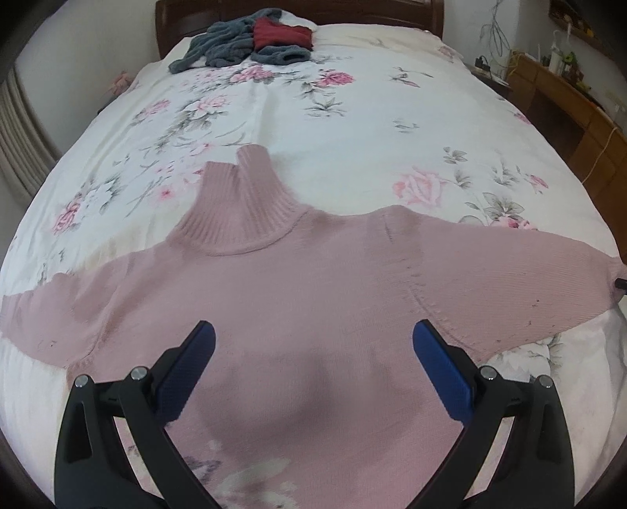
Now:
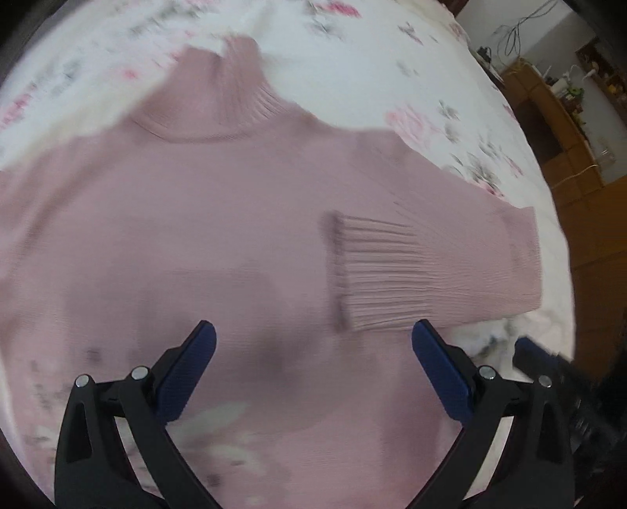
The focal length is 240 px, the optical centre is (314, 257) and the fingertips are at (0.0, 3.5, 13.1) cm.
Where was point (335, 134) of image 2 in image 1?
[348, 223]
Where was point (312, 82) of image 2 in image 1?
[321, 174]
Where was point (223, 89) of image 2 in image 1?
[244, 202]
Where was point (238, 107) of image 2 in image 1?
[260, 217]
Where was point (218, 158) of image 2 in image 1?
[251, 267]
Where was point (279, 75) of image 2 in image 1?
[290, 173]
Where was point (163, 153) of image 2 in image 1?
[206, 267]
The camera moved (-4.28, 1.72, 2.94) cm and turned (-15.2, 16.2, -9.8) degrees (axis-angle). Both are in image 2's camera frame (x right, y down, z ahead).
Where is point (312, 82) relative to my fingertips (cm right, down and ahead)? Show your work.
Match in image 1: (321, 174)
Lens distortion: noticeable, but triangulation still works here
Without the rotation = (321, 174) rotated by (15.2, -16.2, 9.8) degrees = (271, 87)
Parallax in x = 271 − 312 = -41 px
Pixels from centre = 271 − 314 = -43 px
Depth = (focal length × move right − pixels from centre × move ahead) / parallax = (240 × (-4.28) − (-43) × 2.94) / (-41) = (-1027.2 − (-126.42)) / (-41) = -900.78 / (-41) = 22.0 cm
Right of the camera ≈ -0.3 cm
Down from the camera ≈ -19.9 cm
Offset = (right, down, depth) − fingertips = (-0.3, -19.9, 22.0) − (0.0, 3.5, 13.1) = (-0.3, -23.4, 8.9) cm
Between the fingers? no
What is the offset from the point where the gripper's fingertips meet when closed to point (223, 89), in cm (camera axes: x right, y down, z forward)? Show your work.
Match in image 1: (244, 202)
Lens distortion: too large to triangulate
Depth ≈ 18.5 cm
Right of the camera ≈ -9.1 cm
Down from the camera ≈ -16.8 cm
Offset = (right, down, depth) − fingertips = (-9.1, -16.8, 18.5) − (0.0, 3.5, 13.1) = (-9.1, -20.3, 5.4) cm
Between the fingers? no
